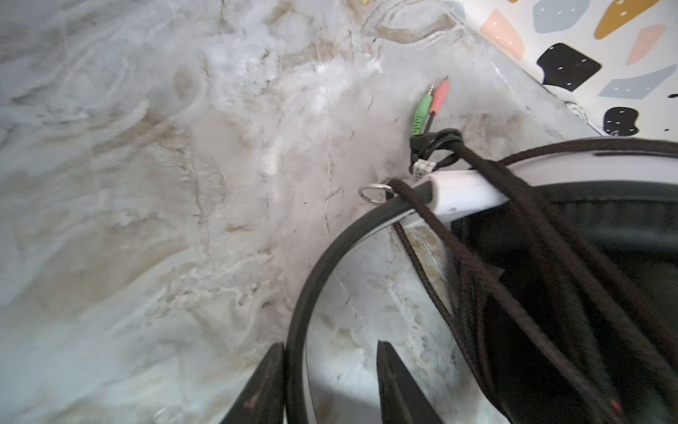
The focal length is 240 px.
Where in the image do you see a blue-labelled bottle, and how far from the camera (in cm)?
There isn't a blue-labelled bottle in this view.
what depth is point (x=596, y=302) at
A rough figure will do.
7 cm
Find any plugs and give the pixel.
(x=424, y=108)
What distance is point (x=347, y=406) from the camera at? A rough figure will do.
13 cm
